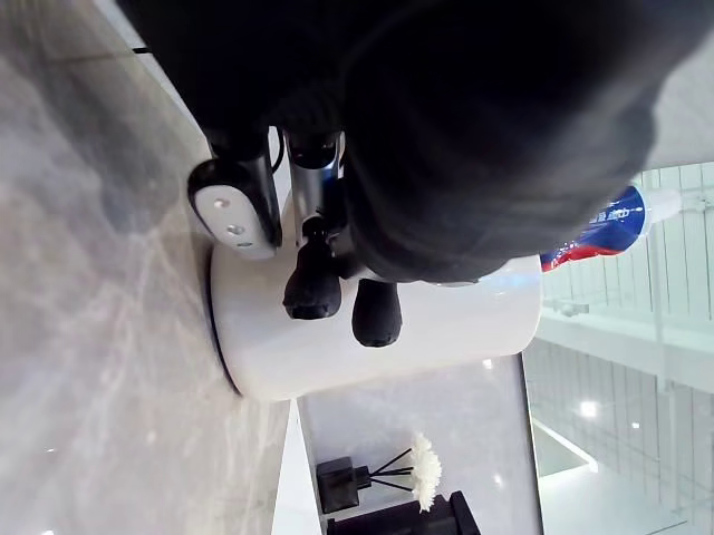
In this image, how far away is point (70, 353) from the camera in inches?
2.46

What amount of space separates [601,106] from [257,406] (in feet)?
0.59

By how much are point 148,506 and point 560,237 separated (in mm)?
107

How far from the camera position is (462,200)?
0.06 metres

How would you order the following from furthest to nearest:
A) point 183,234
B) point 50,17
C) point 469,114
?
point 183,234 → point 50,17 → point 469,114

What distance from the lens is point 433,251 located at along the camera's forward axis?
71 mm

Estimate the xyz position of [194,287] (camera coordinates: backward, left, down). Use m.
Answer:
(-0.122, 0.063, 0.004)

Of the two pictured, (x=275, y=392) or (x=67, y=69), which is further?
(x=275, y=392)

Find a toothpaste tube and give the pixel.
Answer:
(608, 224)

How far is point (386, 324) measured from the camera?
11.8cm

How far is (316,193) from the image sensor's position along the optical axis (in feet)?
0.35

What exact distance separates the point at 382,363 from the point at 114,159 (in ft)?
0.38

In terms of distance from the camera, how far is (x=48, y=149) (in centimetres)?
6.5

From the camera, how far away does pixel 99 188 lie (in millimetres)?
80

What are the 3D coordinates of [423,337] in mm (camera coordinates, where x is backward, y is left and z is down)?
(-145, -24, 26)

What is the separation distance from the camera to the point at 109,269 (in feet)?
0.26

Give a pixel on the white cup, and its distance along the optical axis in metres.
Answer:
(447,333), 0.145 metres

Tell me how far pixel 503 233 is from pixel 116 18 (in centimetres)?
14.6

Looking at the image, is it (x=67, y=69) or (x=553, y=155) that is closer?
(x=553, y=155)
